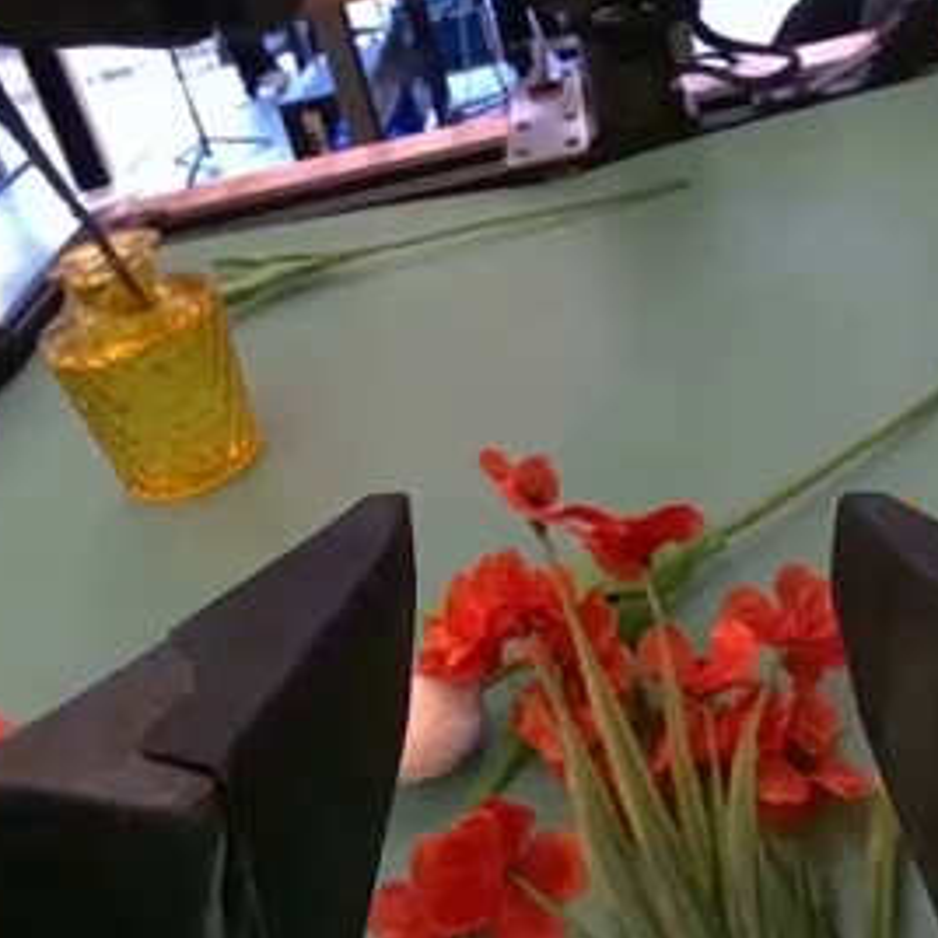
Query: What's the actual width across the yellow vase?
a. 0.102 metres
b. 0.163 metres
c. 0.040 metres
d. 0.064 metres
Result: d
